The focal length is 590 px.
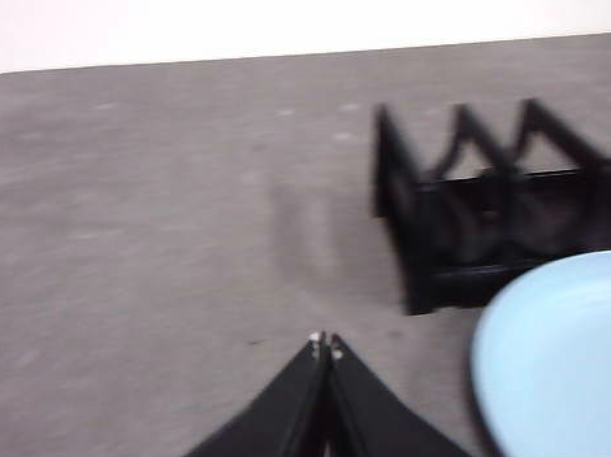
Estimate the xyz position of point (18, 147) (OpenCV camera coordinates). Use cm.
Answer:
(-25.2, -7.2, 53.4)

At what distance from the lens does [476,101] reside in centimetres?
58.2

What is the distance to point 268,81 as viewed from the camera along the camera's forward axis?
665 millimetres

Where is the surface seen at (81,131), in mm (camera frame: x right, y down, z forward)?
(-208, -90, 558)

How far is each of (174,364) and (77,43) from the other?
55.3 centimetres

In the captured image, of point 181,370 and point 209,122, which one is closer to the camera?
point 181,370

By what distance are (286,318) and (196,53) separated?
0.517 m

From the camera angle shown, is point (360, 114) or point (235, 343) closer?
point (235, 343)

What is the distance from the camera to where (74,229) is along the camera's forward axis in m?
0.411

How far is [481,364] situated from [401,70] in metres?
0.478

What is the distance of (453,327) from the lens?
1.026ft

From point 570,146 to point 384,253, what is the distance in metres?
0.125

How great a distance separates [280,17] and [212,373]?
0.556 metres

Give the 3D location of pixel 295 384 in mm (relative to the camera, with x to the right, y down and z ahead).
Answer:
(-2, 28, 104)

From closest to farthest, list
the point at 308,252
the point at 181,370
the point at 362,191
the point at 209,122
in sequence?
the point at 181,370
the point at 308,252
the point at 362,191
the point at 209,122

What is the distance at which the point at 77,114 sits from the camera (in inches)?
23.46

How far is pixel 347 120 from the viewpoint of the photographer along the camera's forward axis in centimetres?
55.9

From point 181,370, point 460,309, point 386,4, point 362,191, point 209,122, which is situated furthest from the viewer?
point 386,4

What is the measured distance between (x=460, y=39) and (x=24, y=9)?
532 millimetres

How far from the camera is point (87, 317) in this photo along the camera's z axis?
331 mm

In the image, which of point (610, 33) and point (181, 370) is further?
point (610, 33)

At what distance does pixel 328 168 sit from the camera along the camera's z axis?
0.476 m

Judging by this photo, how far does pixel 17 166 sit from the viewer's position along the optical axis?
49.9 centimetres
